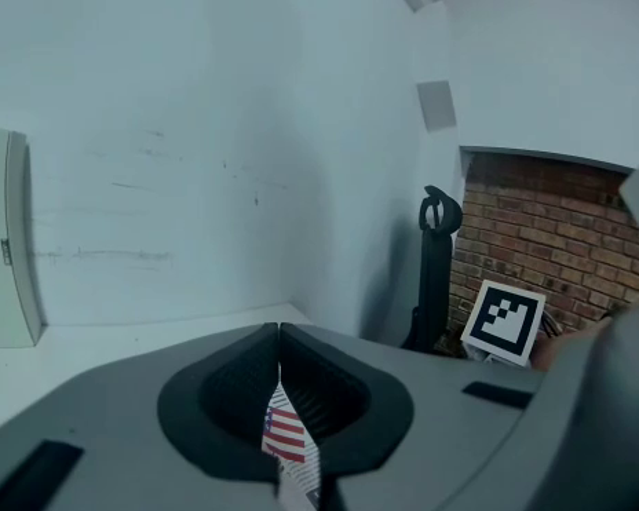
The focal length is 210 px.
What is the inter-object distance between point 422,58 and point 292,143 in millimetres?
835

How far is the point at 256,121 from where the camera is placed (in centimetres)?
33.7

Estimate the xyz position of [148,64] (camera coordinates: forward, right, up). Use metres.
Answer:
(0.170, -0.260, 0.297)

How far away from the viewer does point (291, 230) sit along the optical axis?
478 mm

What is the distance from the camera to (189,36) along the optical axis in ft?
0.620

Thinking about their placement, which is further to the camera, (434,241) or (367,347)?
(434,241)

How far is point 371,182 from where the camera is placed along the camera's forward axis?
0.643 m

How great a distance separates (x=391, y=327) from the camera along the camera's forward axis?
1149mm

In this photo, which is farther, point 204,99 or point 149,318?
point 149,318

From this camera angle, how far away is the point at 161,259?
30.0 centimetres

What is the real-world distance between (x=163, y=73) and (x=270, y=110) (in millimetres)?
216

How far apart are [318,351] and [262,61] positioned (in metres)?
0.485

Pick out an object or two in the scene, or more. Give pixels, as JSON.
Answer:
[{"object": "book", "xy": [287, 433]}]

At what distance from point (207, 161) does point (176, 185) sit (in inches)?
2.68

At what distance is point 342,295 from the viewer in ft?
2.321

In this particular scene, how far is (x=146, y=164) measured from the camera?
0.235m

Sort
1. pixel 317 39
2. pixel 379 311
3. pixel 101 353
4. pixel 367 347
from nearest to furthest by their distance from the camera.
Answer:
pixel 367 347 → pixel 101 353 → pixel 317 39 → pixel 379 311

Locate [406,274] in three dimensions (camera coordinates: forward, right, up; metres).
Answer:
(1.076, 0.448, -0.105)
